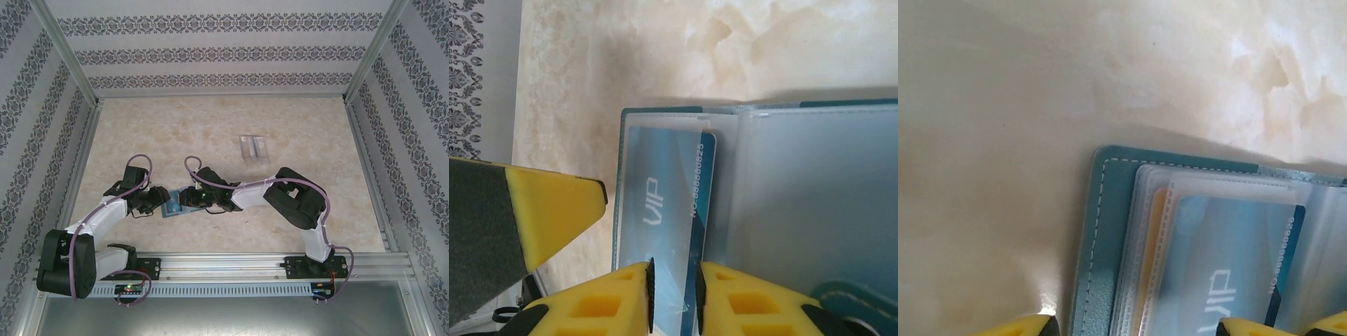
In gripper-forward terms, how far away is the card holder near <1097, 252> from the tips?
1.3 cm

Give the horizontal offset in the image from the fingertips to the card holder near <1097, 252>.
1.0 cm to the left

